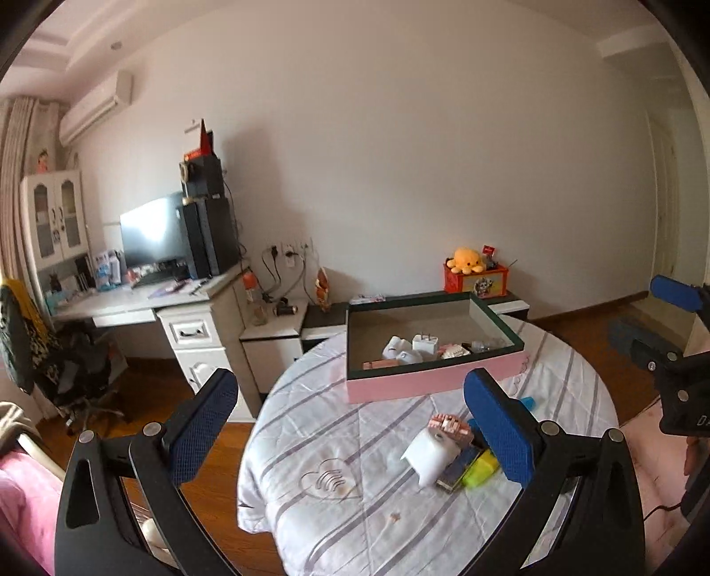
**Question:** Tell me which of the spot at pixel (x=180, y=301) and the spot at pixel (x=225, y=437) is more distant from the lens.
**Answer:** spot at pixel (x=225, y=437)

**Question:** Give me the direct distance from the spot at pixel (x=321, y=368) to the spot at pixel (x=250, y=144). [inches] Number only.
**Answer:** 52.3

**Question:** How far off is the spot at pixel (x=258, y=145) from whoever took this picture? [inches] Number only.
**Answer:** 50.1

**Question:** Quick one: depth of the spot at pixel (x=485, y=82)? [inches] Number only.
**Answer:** 44.8

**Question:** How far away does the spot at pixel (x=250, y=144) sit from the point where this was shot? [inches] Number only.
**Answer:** 49.9

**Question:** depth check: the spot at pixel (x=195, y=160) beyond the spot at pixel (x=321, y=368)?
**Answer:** yes

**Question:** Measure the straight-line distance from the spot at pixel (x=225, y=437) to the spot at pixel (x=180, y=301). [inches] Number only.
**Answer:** 28.2

